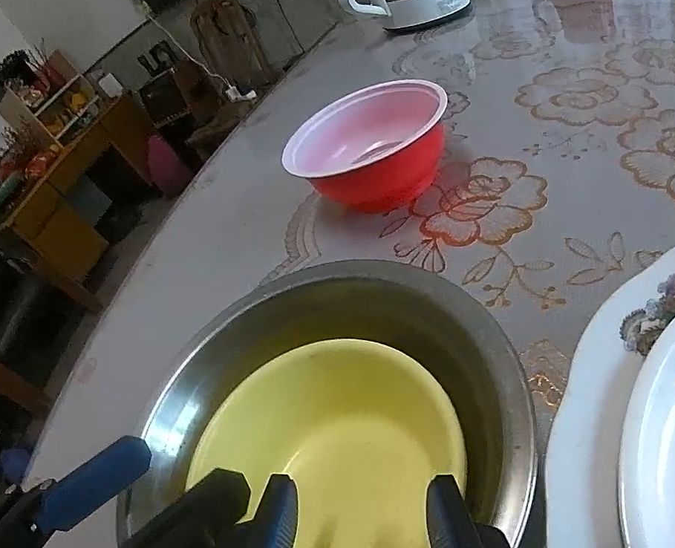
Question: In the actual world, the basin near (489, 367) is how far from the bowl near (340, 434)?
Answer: Around 8.7 cm.

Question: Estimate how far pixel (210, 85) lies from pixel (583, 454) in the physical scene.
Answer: Around 260.8 cm.

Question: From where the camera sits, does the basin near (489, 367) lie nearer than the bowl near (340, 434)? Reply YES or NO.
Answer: YES.

